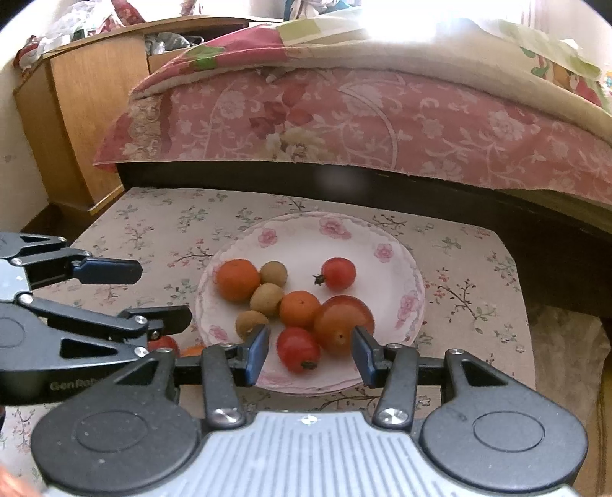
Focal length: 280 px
Q: Let me check the distance from pixel (x=422, y=402) to pixel (x=449, y=218). Measure in cm. Just the number.
A: 22
Q: Compute the depth of pixel (x=449, y=218) in camera coordinates. Measure in cm. Just the number.
A: 31
Q: Pixel (x=511, y=70): less than 9.3 centimeters from camera?
A: No
Q: Which of the two, pixel (x=129, y=107) or pixel (x=481, y=170), is further from the camera?
A: pixel (x=129, y=107)
Q: Depth to pixel (x=422, y=402), please. Measure in cm. Just the number.
A: 18
Q: what is distance of pixel (x=102, y=246) to the camera
Measure in cm. Just the number.
A: 32
Q: What's the distance to pixel (x=331, y=377) from the camera position? Measure in cm. Just the number.
A: 17
Q: Say how far pixel (x=129, y=107) is from pixel (x=511, y=70). Measure in cm. Just the number.
A: 55
